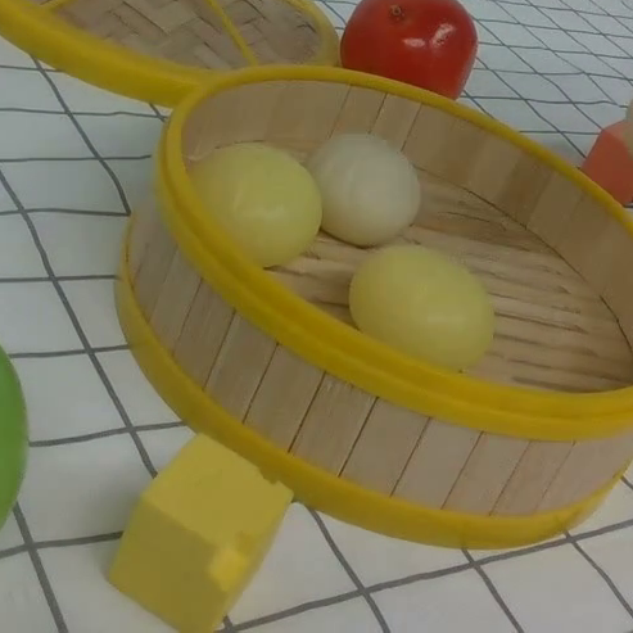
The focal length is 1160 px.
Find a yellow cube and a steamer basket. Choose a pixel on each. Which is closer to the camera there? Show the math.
Yellow cube: pixel (207, 515), depth ≈ 32.0 cm
Steamer basket: pixel (470, 457), depth ≈ 37.0 cm
Compare the depths: 32.0 < 37.0
Answer: yellow cube
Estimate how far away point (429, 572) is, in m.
0.382
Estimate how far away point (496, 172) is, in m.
0.545
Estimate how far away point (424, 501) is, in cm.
38.0
